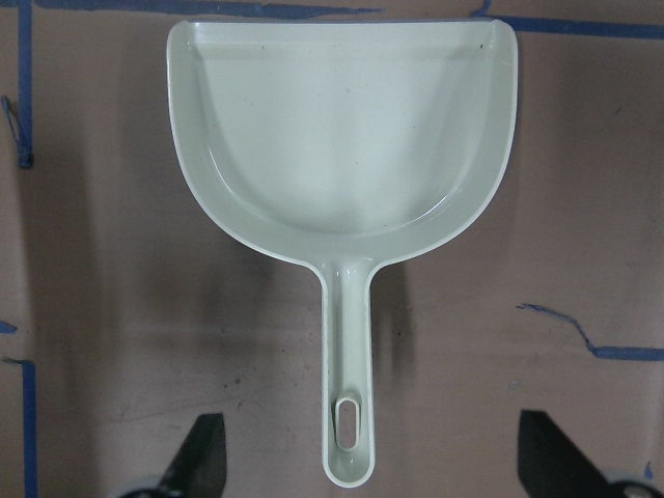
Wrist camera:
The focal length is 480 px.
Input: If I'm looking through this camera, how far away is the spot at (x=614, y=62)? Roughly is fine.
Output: around 0.35 meters
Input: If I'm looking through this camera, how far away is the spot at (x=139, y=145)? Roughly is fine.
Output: around 0.35 meters
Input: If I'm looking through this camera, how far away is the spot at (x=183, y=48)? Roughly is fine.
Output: around 0.33 meters
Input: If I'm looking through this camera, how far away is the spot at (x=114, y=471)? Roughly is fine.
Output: around 0.38 meters
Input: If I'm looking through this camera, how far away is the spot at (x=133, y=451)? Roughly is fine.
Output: around 0.37 meters
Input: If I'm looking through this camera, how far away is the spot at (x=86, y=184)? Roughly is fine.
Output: around 0.35 meters
